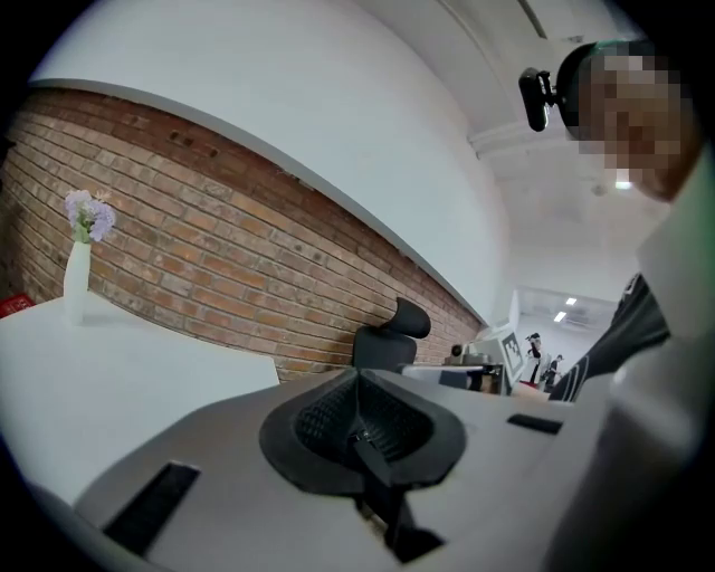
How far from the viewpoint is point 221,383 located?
36.4 cm

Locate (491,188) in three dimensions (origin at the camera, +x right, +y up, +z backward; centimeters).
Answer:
(153.8, 112.5, -147.9)

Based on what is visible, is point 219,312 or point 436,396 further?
point 219,312

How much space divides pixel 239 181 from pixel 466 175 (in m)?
1.538

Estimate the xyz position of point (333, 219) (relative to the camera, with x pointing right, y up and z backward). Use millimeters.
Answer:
(-102, 285, -692)

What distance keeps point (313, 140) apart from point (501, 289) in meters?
2.933

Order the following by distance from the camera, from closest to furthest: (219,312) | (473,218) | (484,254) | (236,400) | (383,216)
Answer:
(236,400)
(219,312)
(383,216)
(473,218)
(484,254)

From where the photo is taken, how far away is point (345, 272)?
2.508 ft

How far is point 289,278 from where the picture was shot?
0.630 metres

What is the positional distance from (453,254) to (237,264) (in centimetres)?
119.6

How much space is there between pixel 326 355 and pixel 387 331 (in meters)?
0.329

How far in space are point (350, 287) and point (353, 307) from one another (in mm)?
103

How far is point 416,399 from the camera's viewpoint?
0.214 feet

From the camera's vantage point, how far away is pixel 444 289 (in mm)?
1291

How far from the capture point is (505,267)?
2157mm

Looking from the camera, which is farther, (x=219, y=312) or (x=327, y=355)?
(x=327, y=355)

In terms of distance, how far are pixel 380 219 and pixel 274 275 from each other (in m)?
0.471

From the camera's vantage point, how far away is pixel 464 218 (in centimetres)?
110.4

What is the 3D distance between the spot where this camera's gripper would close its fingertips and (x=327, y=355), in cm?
73.7

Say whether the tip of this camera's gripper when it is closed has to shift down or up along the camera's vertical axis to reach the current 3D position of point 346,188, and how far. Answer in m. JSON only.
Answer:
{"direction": "up", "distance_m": 0.404}

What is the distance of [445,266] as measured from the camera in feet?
3.275

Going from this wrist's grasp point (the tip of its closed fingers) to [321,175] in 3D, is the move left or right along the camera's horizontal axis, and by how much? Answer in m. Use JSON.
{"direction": "left", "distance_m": 0.128}

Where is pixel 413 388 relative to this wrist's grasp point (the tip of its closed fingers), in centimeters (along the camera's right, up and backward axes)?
(2.2, -0.1, 3.2)

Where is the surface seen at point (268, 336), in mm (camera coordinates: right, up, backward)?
(-350, -203, -609)

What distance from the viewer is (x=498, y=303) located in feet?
6.928

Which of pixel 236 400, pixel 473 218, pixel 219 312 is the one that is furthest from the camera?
pixel 473 218

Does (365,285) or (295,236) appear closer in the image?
(295,236)
